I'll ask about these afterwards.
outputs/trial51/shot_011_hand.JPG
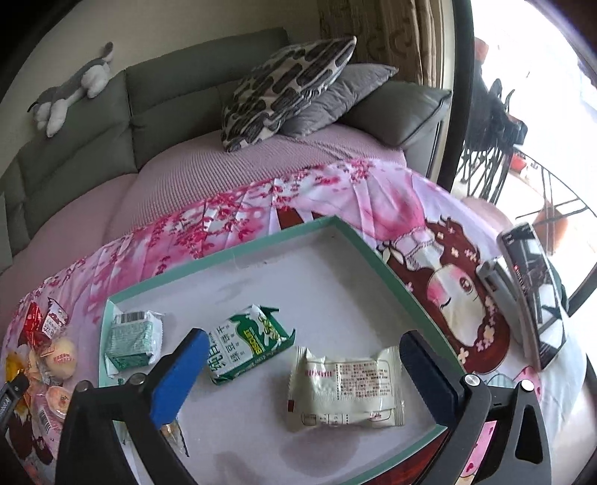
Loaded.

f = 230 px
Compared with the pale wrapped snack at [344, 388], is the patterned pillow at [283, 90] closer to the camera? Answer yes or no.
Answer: No
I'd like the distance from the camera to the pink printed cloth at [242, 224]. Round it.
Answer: 31 cm
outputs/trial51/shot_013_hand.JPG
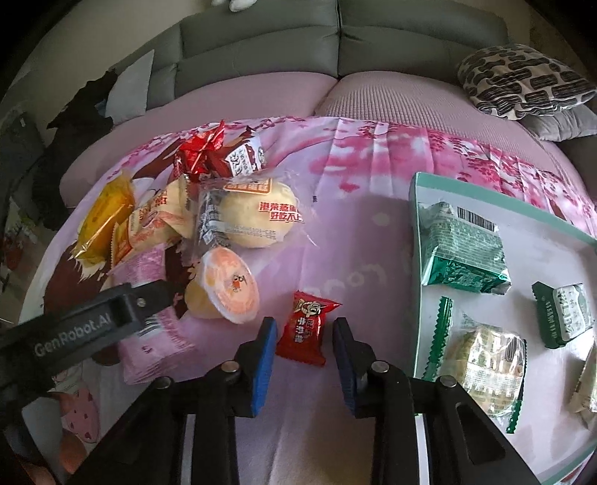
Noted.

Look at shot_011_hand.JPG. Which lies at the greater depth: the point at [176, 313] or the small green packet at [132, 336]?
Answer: The point at [176, 313]
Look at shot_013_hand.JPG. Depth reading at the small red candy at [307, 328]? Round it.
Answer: 12 cm
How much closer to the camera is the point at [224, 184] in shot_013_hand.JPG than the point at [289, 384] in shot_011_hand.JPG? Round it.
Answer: 2 cm
